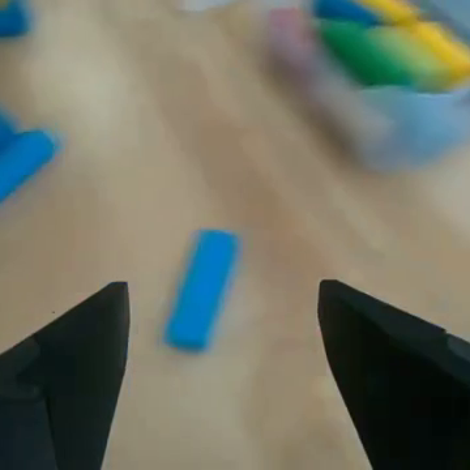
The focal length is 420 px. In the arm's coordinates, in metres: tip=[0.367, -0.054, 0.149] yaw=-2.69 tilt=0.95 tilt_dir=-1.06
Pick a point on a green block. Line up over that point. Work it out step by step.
Green block: pixel (372, 65)
Going straight down, the gripper lands at: (222, 418)
Gap right in the picture ≈ 0.115 m
Gap up in the picture ≈ 0.212 m
Picture right, in the arm's axes = (cos(yaw), sin(yaw)) = (cos(-2.69), sin(-2.69)) = (-0.900, -0.436)
Picture up, in the arm's axes = (-sin(yaw), cos(yaw)) = (0.436, -0.900)
Move = gap right × picture right + gap up × picture up = 0.115 × (-0.900, -0.436) + 0.212 × (0.436, -0.900) = (-0.011, -0.241) m
New position = tip + move = (0.367, -0.054) + (-0.011, -0.241) = (0.356, -0.295) m
Distance to move = √((-0.011)² + (-0.241)²) = 0.241 m
Lined up before the move (within 0.02 m)? 0.241 ≥ 0.02, so no
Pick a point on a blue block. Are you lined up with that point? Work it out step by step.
Blue block: pixel (213, 261)
Going straight down, the gripper lands at: (222, 418)
Gap right in the picture ≈ -0.001 m
Gap up in the picture ≈ 0.088 m
Picture right, in the arm's axes = (cos(yaw), sin(yaw)) = (cos(-2.69), sin(-2.69)) = (-0.900, -0.436)
Picture up, in the arm's axes = (-sin(yaw), cos(yaw)) = (0.436, -0.900)
Move = gap right × picture right + gap up × picture up = -0.001 × (-0.900, -0.436) + 0.088 × (0.436, -0.900) = (0.039, -0.079) m
New position = tip + move = (0.367, -0.054) + (0.039, -0.079) = (0.406, -0.133) m
Distance to move = √(0.039² + (-0.079)²) = 0.088 m
Lined up (within 0.02 m)? 0.088 ≥ 0.02, so no
